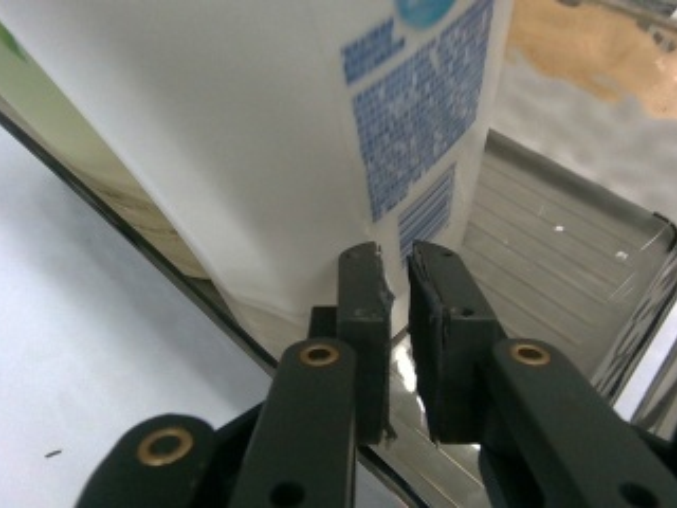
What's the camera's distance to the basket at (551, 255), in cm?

18.3 cm, roughly.

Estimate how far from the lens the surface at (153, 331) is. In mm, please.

Somewhere near 190 mm.

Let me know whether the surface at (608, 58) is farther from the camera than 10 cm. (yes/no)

Yes

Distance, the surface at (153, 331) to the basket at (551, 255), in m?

I get 0.165 m.

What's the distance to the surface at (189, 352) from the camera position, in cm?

18.4 cm or so.

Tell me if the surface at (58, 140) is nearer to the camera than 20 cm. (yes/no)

Yes

